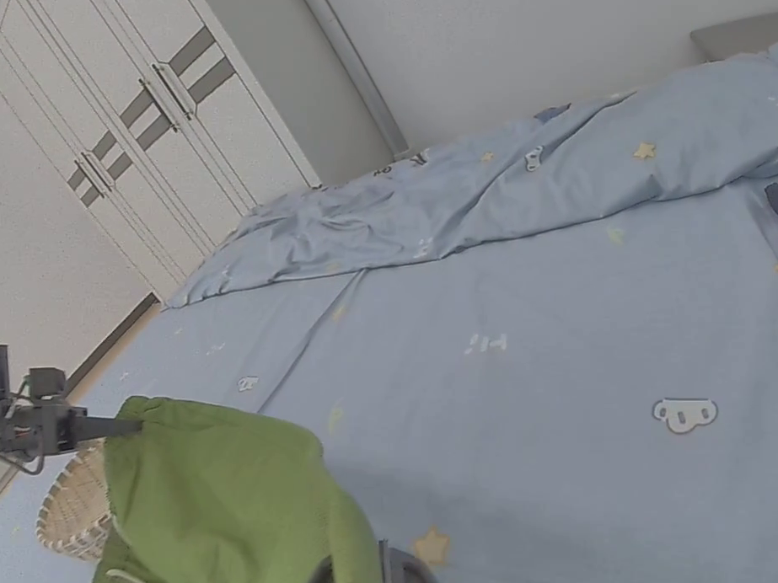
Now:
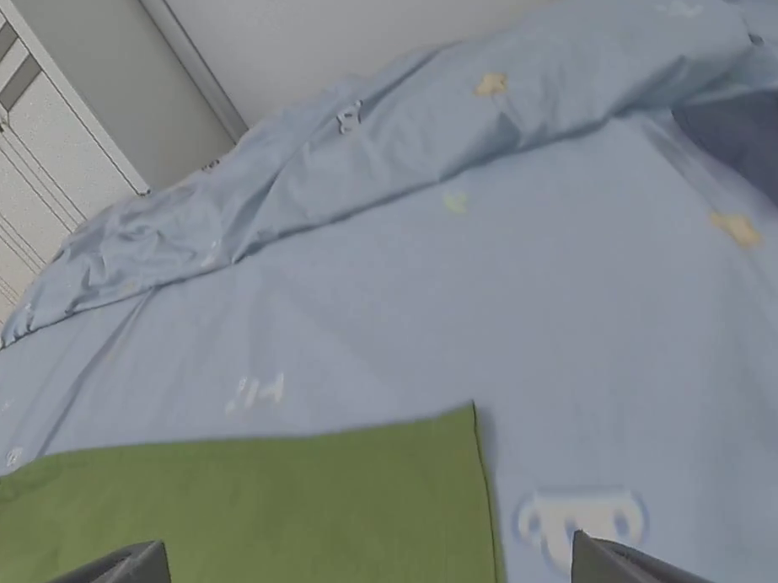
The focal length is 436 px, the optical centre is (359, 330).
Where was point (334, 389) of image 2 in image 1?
[543, 344]
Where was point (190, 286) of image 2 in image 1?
[401, 271]
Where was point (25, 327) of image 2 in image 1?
[218, 288]
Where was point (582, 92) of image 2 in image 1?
[707, 165]
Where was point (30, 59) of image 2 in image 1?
[225, 61]
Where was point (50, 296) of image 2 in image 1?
[249, 266]
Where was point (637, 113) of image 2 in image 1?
[744, 183]
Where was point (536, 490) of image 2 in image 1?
[664, 397]
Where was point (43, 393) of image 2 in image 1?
[265, 339]
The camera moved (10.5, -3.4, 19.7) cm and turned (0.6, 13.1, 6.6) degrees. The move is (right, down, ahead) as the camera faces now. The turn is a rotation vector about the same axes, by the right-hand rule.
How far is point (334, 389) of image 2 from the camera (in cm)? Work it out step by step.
Same point in image 1: (543, 344)
Lens distortion: too large to triangulate
Estimated depth ~ 27.4 cm
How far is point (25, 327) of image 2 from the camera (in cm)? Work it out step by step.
Same point in image 1: (218, 288)
Lens distortion: too large to triangulate
Estimated depth ~ 84.0 cm
